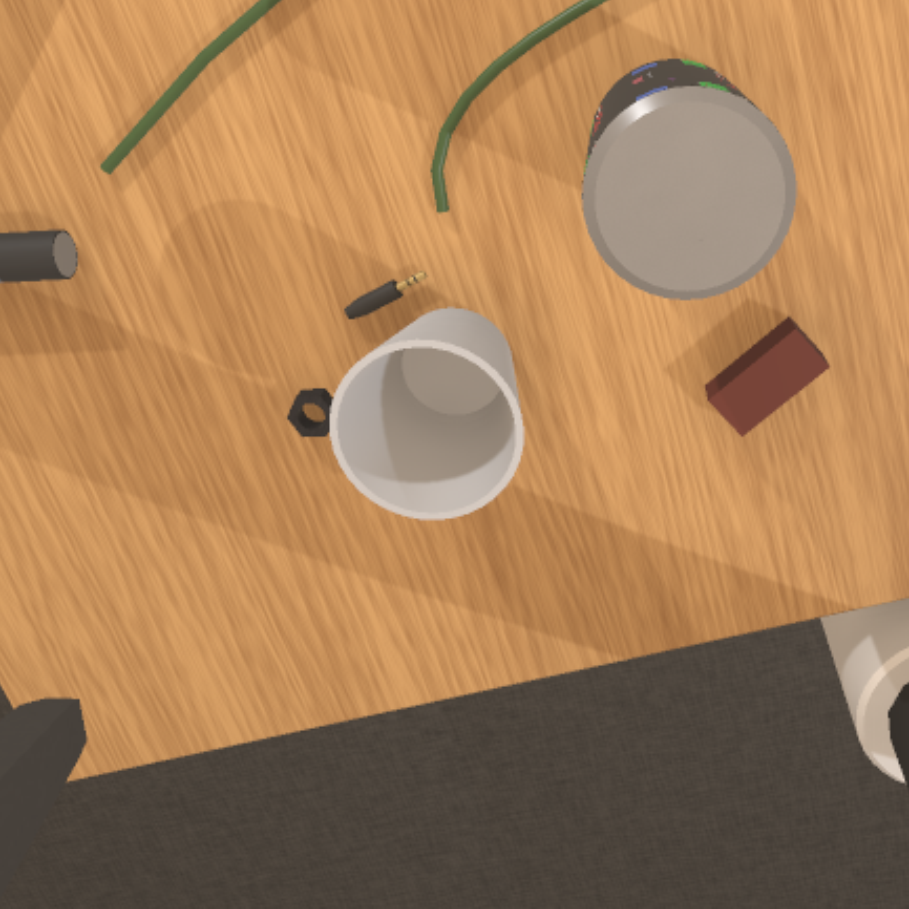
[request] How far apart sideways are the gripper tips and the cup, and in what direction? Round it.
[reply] 9 centimeters left
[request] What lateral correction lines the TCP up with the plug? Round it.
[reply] 11 centimeters left
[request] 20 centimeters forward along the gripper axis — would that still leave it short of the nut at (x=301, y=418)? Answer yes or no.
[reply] yes
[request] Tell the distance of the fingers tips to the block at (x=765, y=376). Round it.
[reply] 38 centimeters
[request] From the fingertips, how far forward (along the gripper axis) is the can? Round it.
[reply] 26 centimeters
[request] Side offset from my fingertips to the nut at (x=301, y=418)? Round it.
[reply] 15 centimeters left
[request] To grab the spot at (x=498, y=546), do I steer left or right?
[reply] left
